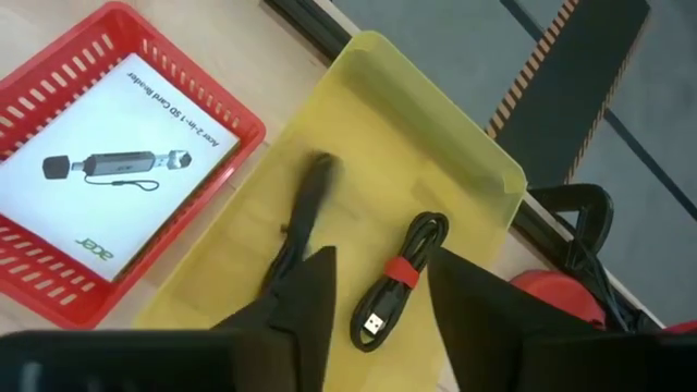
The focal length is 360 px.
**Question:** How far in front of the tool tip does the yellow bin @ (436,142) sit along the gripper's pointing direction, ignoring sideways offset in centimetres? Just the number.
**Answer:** 22.3

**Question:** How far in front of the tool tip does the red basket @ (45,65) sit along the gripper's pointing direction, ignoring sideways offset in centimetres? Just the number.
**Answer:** 10.6

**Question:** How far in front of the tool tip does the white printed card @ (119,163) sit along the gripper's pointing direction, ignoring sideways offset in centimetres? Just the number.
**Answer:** 11.0

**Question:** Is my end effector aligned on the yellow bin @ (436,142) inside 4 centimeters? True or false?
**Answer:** false

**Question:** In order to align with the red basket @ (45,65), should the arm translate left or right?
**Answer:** left

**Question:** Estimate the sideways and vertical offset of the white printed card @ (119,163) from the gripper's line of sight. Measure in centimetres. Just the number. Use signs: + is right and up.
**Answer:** -15.1, 0.0

